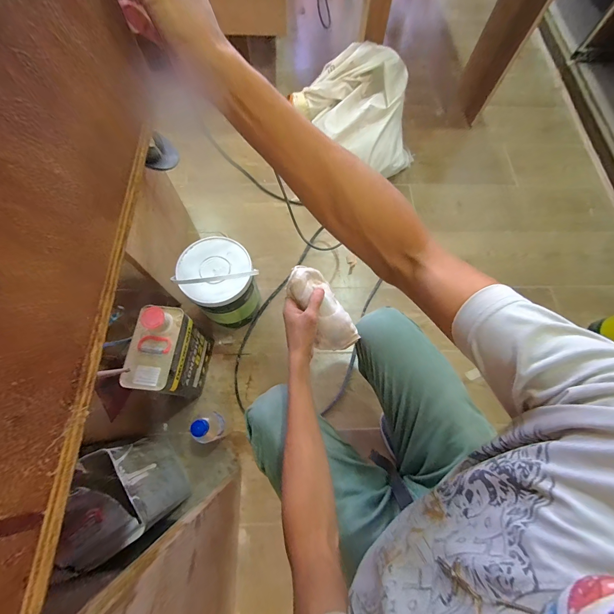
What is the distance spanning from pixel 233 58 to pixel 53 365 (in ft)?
0.915

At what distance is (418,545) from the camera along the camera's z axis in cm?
24.5

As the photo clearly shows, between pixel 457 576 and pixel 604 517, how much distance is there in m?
0.100

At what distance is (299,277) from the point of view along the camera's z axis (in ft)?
1.636

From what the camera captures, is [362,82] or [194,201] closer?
[362,82]

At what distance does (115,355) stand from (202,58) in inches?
22.97

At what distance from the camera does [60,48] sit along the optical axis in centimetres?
19.8

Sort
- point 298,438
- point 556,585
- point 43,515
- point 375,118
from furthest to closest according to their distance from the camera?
point 375,118, point 298,438, point 43,515, point 556,585

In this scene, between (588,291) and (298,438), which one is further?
(588,291)

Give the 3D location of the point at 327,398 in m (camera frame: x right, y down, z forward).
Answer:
(0.054, 0.244, 0.770)

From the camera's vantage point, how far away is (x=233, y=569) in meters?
0.631

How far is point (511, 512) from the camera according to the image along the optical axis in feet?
0.657

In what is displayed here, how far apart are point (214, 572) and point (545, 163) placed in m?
1.584

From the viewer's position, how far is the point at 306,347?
479 mm

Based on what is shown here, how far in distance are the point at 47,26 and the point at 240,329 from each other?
69.5 centimetres

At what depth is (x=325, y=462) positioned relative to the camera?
425 millimetres

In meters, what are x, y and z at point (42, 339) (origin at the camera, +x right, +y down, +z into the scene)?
(-0.165, 0.020, 0.180)

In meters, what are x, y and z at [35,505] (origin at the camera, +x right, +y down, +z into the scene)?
(-0.163, 0.119, 0.173)

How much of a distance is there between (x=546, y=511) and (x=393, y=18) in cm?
208.5

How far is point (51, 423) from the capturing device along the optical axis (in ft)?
0.605

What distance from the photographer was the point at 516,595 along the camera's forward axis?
0.538ft

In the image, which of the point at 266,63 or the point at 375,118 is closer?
the point at 375,118

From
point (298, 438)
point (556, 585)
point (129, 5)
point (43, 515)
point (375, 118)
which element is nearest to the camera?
point (556, 585)
